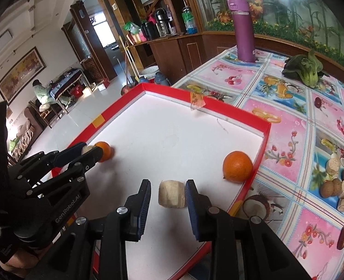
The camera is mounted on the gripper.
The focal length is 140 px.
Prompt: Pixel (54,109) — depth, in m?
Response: Around 2.637 meters.

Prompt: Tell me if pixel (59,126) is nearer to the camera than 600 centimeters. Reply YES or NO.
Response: YES

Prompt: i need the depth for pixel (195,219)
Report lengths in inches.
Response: It's 2.8 inches away.

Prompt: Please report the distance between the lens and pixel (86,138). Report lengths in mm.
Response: Depth: 236 millimeters.

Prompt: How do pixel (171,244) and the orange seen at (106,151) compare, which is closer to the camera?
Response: It's pixel (171,244).

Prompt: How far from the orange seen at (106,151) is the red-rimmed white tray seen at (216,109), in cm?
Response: Best guess: 17.5 centimeters.

